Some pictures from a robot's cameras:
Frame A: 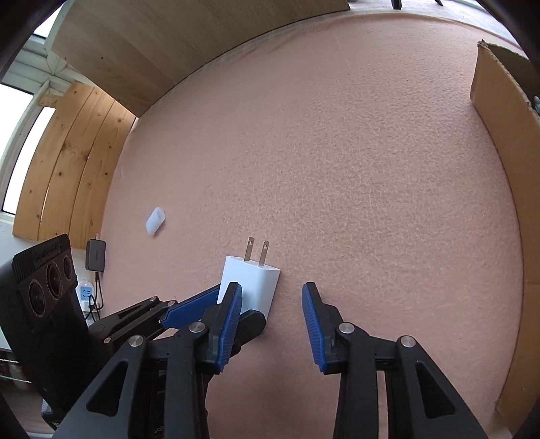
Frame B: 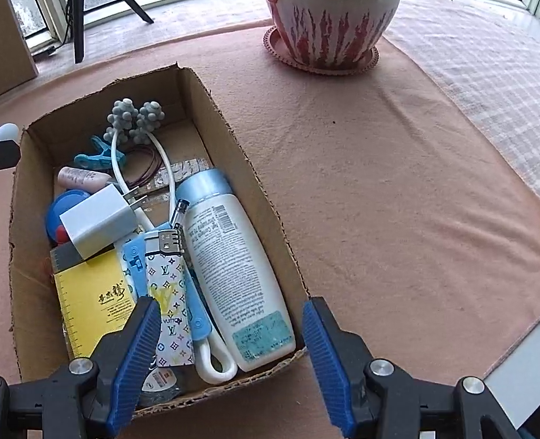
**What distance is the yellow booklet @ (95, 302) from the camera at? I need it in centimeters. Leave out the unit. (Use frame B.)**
17.6

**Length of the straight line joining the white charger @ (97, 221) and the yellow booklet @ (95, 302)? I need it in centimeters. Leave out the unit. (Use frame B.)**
5.3

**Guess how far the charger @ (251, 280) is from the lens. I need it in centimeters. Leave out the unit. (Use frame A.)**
12.6

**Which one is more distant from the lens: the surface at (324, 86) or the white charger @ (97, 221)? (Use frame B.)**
surface at (324, 86)

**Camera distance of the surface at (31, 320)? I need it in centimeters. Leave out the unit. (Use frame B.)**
15.8

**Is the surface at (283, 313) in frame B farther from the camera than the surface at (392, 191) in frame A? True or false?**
true

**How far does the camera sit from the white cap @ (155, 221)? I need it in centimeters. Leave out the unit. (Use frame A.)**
22.0

